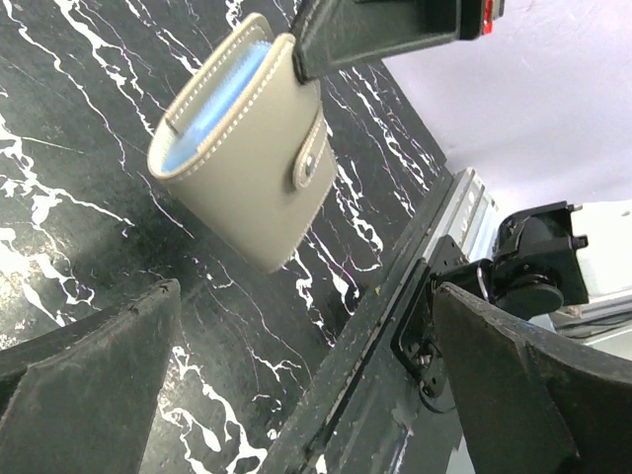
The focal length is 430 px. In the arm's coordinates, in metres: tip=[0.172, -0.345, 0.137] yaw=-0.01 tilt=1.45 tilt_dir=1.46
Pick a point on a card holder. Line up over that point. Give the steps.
Card holder: pixel (240, 150)
Going straight down, the gripper lands at: (151, 362)
Gap right in the image ≈ -0.032 m (measured in the arm's xy plane; from this camera angle, the point appears right of the landing spot)
Gap up in the image ≈ 0.046 m
Image right, in the arm's axes = (cos(yaw), sin(yaw)) = (cos(-0.01), sin(-0.01)) = (1.000, -0.010)
Image up, in the arm's axes = (-sin(yaw), cos(yaw)) = (0.010, 1.000)
Move = gap right · image right + gap up · image up = -0.032 · (1.000, -0.010) + 0.046 · (0.010, 1.000) = (-0.032, 0.046) m
Target = tip + move = (0.172, -0.345) + (-0.032, 0.046) = (0.140, -0.299) m
Length of the move = √((-0.032)² + 0.046²) = 0.056 m
Lined up before the move (within 0.02 m)? 0.056 ≥ 0.02, so no
